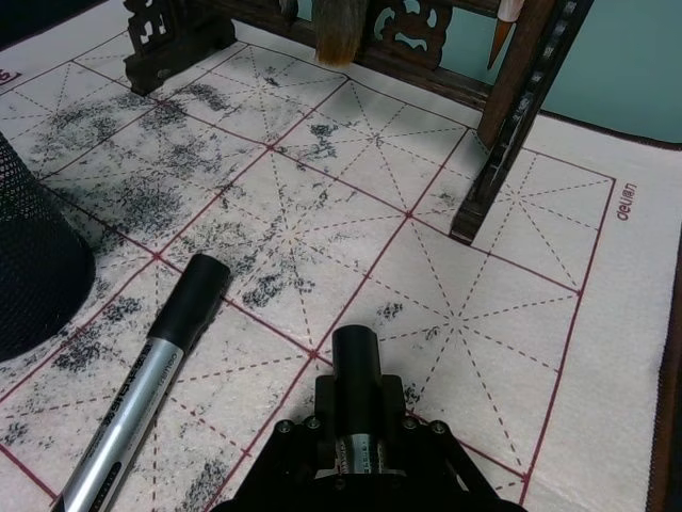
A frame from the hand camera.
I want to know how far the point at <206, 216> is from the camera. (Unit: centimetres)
Approximately 23.7 centimetres.
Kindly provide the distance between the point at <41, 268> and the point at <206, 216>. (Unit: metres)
Approximately 0.084 metres.
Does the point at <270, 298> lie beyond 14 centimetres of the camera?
Yes.
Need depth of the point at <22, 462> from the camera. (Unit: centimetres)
Approximately 16.2 centimetres.
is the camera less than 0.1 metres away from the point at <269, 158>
No.
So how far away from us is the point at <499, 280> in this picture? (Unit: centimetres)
Approximately 21.8 centimetres.
